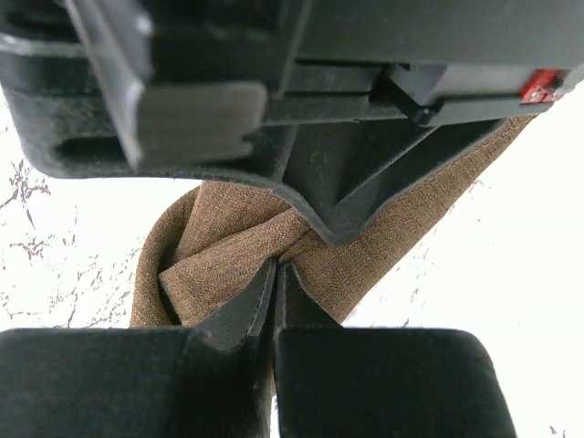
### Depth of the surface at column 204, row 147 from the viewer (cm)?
Estimated at 4.3 centimetres.

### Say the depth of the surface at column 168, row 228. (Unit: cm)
Roughly 16.7 centimetres.

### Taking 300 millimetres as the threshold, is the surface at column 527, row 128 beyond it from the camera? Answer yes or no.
no

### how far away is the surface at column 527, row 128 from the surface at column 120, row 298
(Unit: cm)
approx 21.8 centimetres

